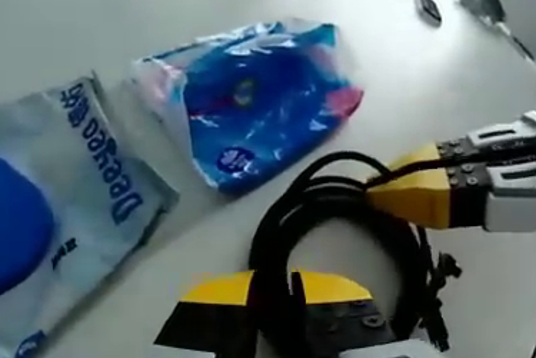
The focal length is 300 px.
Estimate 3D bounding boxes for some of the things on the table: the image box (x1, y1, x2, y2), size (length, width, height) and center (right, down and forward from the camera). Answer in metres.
1. blue plastic package: [133, 20, 363, 195], [0.135, 0.093, 0.046], [-0.001, -0.058, 0.172] m

